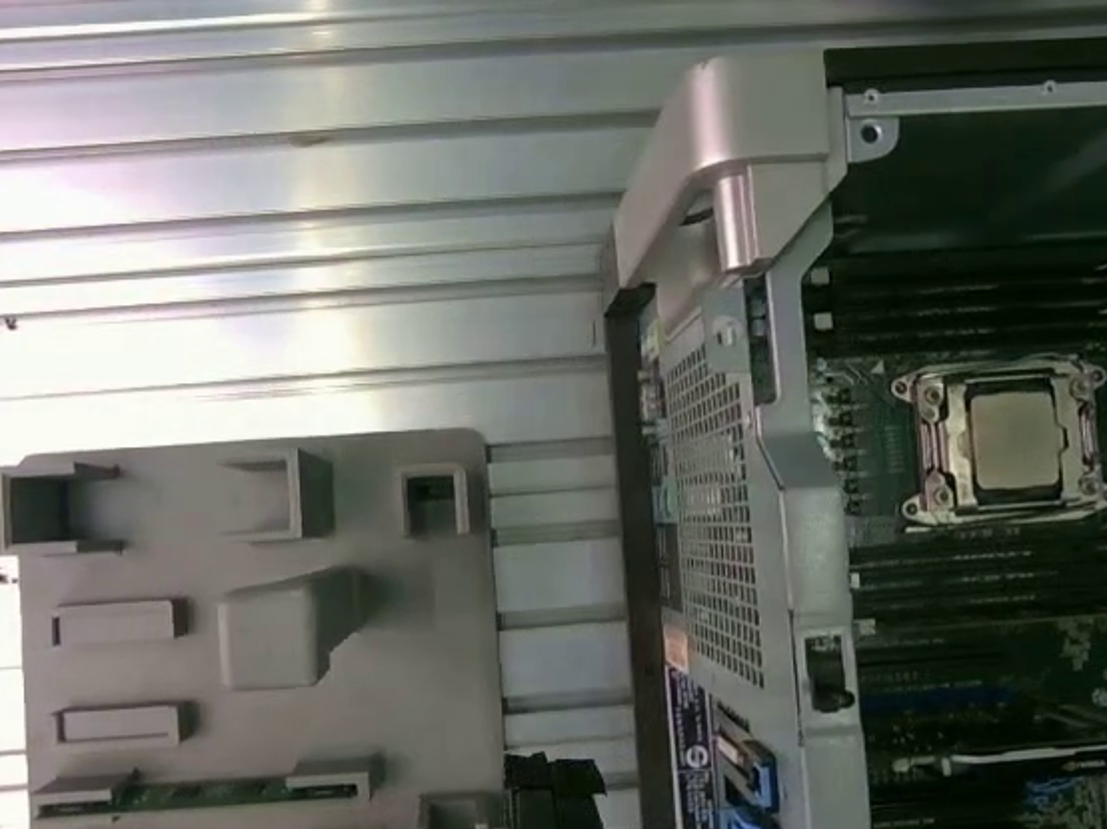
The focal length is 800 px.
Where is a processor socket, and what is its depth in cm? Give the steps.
Pixel: (1008, 430)
Opposite edges: (919, 449), (1096, 433)
Size in pixels = √((1096 - 919)² + (449 - 433)²) = 178 px
Real size ≈ 8.4 cm
Distance from the camera = focal length · real size / size in pixels = 800 · 8.4 / 178 = 37.8 cm
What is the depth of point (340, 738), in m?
0.363
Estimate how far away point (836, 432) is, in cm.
36.1
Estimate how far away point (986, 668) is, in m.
0.359
